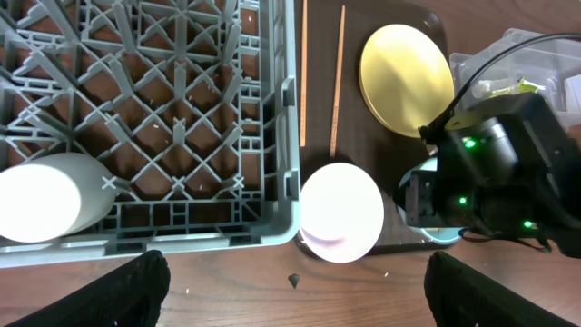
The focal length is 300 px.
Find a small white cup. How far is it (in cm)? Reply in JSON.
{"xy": [55, 200], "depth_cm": 21.4}
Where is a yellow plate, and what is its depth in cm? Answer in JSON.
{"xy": [406, 84], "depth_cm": 47.8}
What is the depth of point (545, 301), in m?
0.55
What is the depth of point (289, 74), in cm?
30.1
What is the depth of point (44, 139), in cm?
28.6
